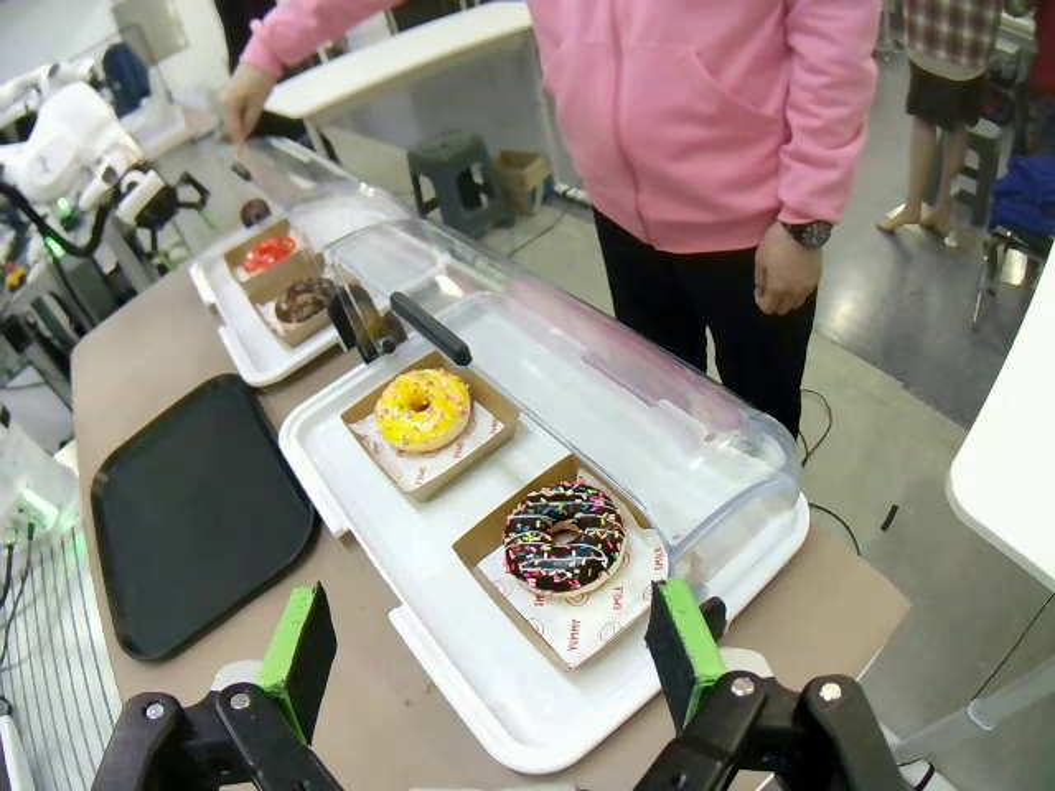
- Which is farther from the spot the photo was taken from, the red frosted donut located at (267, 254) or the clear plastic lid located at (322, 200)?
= red frosted donut
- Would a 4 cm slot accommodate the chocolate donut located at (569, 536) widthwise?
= no
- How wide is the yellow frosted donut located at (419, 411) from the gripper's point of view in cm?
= 9.4
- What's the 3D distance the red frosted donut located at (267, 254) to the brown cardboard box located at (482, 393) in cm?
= 51.6
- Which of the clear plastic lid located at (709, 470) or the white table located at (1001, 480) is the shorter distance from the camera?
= clear plastic lid
